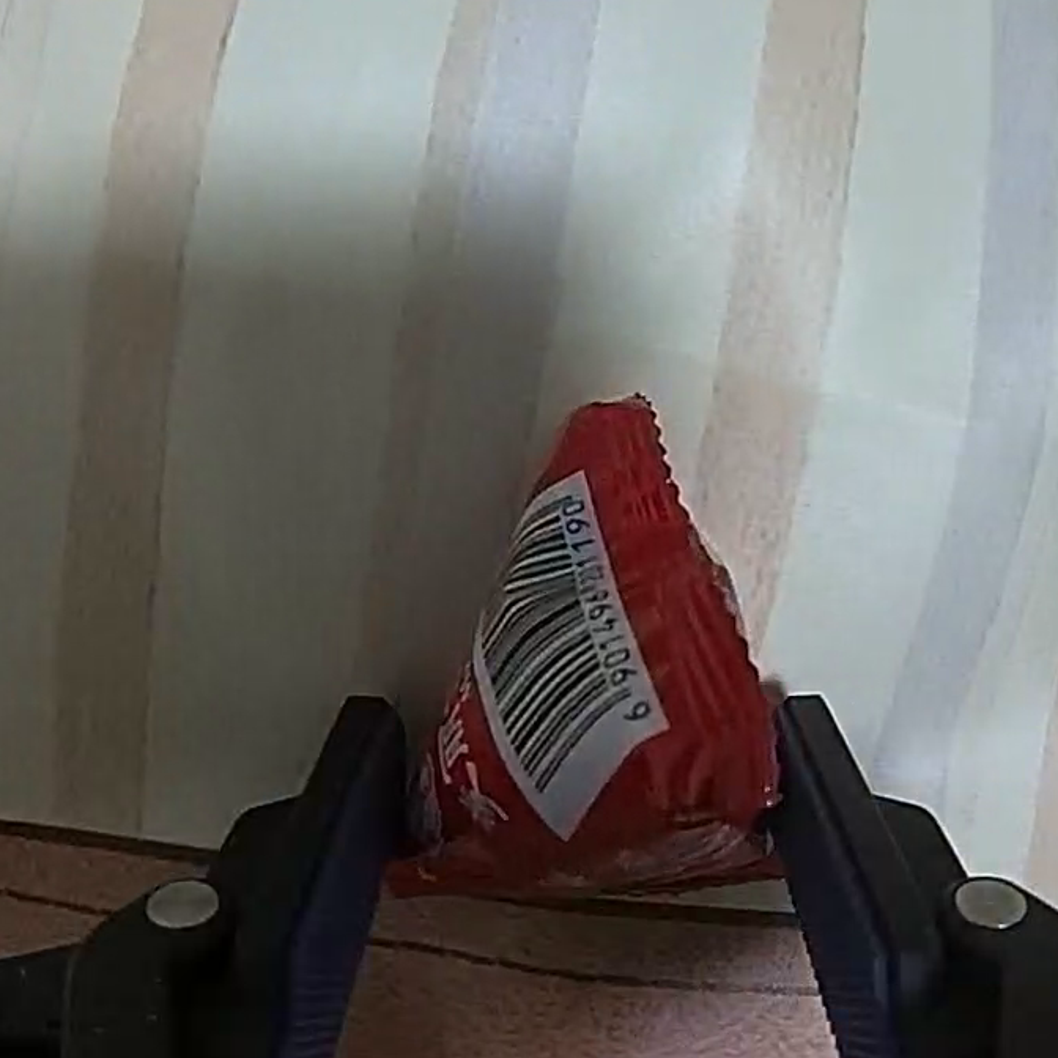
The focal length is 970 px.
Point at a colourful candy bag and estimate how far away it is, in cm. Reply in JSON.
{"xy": [602, 750], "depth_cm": 8.7}
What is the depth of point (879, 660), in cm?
10.9
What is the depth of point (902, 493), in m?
0.109
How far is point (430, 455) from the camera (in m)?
0.106
